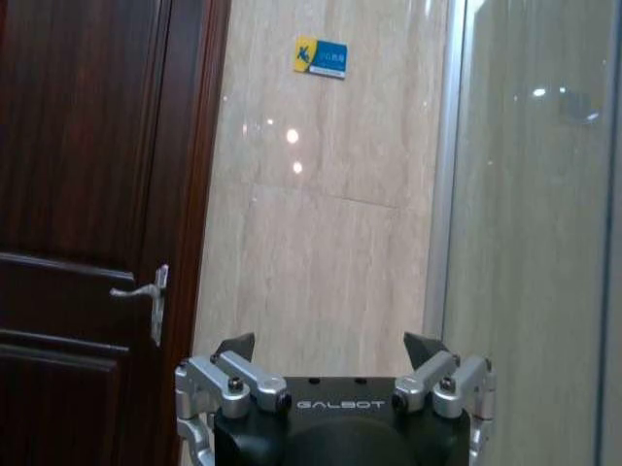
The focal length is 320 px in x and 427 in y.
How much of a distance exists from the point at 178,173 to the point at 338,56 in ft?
1.482

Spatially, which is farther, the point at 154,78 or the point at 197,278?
the point at 154,78

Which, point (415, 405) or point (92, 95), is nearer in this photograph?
point (415, 405)

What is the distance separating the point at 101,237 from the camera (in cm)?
78.7

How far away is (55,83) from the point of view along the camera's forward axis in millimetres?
800

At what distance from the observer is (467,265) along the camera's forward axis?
0.686 m

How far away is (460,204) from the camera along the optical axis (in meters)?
0.685

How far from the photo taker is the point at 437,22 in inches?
29.13

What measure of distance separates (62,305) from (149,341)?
0.746 ft

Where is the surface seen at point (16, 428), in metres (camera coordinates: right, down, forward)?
(-0.723, 0.345, 0.761)

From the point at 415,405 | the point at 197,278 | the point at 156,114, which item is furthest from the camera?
the point at 156,114

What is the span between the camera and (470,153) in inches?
27.33

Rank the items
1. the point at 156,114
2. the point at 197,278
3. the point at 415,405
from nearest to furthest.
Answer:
the point at 415,405 < the point at 197,278 < the point at 156,114

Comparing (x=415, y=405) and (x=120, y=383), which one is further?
(x=120, y=383)

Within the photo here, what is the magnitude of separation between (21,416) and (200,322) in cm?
50.4

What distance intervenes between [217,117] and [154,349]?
0.450m

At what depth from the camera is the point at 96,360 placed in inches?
30.33

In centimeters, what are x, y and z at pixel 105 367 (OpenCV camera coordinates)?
(-51.6, 23.8, 77.0)

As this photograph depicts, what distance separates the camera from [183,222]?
0.681m

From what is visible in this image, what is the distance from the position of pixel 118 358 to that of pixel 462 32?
100.1 cm

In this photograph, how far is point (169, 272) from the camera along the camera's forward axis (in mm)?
683

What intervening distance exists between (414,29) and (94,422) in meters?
1.050

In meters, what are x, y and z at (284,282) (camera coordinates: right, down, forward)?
(-0.066, 0.071, 0.697)
